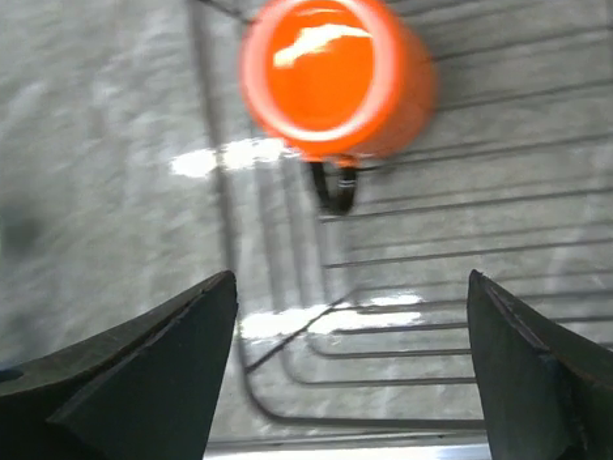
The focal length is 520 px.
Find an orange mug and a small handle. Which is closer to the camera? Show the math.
Orange mug: pixel (337, 79), depth ≈ 24.2 cm
Small handle: pixel (337, 203), depth ≈ 30.7 cm
Depths: 24.2 < 30.7
Answer: orange mug
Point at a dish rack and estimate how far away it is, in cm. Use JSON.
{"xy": [590, 166], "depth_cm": 31.8}
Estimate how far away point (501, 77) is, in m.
0.326
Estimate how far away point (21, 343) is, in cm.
45.1
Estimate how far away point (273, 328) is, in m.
0.386
